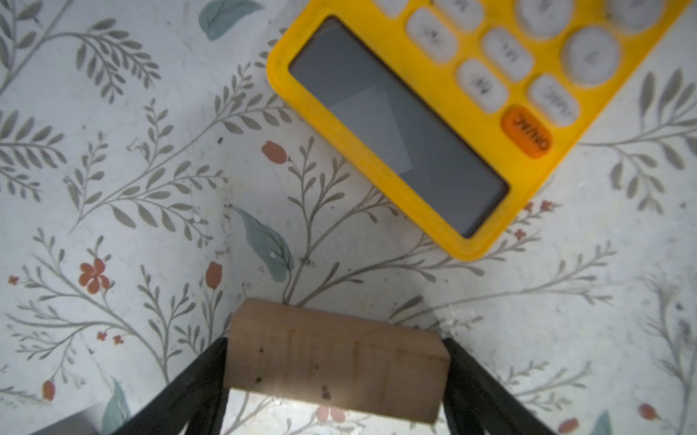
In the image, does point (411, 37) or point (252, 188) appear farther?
point (252, 188)

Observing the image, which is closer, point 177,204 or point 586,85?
point 586,85

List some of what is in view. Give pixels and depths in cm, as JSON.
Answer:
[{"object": "floral table", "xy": [113, 226], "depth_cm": 9.4}, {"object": "tan bar", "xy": [335, 361], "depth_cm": 8.1}, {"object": "yellow calculator", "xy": [396, 143], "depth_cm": 7.4}]

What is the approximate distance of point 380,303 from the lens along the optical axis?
95mm

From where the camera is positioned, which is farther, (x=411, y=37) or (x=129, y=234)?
(x=129, y=234)

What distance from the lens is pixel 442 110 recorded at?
0.073 m

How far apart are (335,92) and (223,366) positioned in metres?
0.093

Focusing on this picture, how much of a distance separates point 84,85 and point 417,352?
149 millimetres

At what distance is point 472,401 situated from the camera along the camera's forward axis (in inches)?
2.86

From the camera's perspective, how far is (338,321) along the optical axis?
90 mm

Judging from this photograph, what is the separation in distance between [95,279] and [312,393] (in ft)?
0.308

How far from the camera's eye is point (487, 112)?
0.072 metres

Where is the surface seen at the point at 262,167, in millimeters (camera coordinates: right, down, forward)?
(-28, -16, 91)

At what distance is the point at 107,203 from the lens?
0.094m

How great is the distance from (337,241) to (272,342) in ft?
0.128

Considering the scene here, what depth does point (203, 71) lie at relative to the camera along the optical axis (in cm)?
8.9

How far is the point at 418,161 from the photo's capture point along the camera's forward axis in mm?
74

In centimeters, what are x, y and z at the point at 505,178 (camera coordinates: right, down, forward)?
(5.2, -1.0, 7.4)
